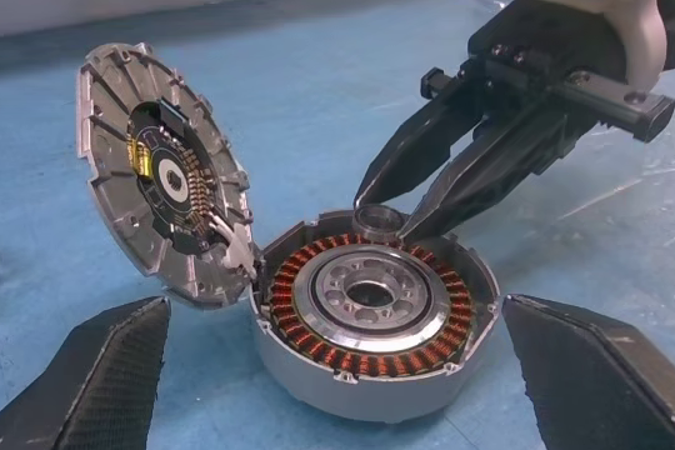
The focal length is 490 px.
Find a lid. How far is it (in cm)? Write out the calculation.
Pixel: (168, 183)
Edges: (97, 49), (230, 303)
Apparent span = sqrt((230 - 97)^2 + (303 - 49)^2) = 287 px
Actual span: about 9.0 cm
Depth = focal length * actual span / apparent span = 490 * 9.0 / 287 = 15.4 cm
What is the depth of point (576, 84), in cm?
17.3
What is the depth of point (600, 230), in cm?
27.5
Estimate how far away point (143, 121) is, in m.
0.167
